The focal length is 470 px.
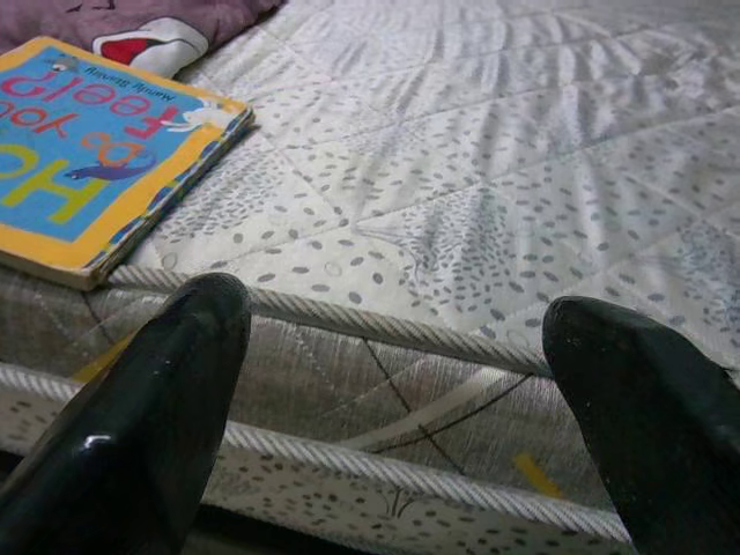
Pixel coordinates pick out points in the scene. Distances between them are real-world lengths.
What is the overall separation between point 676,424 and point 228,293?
2.94 inches

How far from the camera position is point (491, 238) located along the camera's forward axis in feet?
0.885

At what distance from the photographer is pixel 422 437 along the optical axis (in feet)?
0.712

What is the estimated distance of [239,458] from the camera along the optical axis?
0.251 m

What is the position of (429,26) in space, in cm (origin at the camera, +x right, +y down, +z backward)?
(6.7, -29.6, -55.0)

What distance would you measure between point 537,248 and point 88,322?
0.237 metres

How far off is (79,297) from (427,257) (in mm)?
173

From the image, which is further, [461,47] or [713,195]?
[461,47]

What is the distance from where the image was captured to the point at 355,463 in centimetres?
22.8

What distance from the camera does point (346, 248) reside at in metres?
0.256

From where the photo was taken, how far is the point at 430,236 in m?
0.268

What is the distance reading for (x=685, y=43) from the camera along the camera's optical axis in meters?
0.578

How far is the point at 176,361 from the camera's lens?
6.6cm

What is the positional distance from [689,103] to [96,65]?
507mm

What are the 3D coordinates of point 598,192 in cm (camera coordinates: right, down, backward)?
(15.1, -5.7, -31.2)

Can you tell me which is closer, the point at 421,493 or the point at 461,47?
the point at 421,493

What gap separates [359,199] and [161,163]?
0.120 metres

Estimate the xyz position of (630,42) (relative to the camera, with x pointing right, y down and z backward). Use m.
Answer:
(0.313, -0.285, -0.565)

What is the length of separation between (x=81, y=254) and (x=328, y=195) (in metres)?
0.137

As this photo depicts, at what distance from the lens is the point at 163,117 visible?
313 mm

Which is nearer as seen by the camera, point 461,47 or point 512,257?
point 512,257

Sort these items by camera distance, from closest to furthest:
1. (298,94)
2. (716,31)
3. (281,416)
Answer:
1. (281,416)
2. (298,94)
3. (716,31)

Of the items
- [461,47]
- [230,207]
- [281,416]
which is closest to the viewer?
[281,416]
